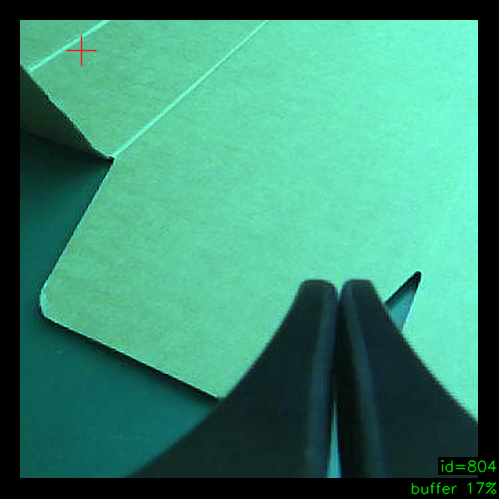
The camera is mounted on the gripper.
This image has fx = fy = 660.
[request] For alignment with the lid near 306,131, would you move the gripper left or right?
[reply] Left
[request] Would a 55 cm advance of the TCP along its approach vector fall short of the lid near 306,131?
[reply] No
